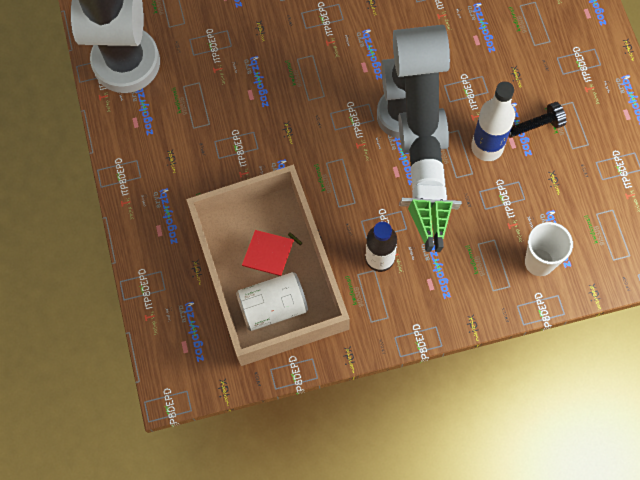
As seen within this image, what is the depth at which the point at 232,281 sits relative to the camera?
1.883 m

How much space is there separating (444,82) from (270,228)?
1.443ft

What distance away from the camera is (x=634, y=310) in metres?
2.538

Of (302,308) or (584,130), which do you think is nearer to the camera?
(302,308)

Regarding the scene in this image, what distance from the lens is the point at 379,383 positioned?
2.495 metres

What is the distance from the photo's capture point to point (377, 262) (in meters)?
1.836

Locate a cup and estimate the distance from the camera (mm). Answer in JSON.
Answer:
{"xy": [547, 248], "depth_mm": 1875}

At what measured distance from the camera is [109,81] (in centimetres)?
198.3

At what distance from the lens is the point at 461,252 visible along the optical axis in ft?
6.215

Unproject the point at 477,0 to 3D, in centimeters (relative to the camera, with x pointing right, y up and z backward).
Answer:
(30.9, 46.9, -206.1)

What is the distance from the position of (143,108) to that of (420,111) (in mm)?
583

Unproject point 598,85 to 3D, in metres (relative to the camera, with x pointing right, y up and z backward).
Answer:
(0.528, 0.293, -1.996)

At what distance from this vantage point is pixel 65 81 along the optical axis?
277.5 centimetres

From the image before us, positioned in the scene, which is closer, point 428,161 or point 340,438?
point 428,161

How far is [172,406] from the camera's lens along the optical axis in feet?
5.958

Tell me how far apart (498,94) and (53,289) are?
1326 millimetres

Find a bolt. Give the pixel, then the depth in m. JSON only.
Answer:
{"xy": [551, 117], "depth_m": 1.941}

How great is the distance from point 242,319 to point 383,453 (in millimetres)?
738

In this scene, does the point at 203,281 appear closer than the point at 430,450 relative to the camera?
Yes
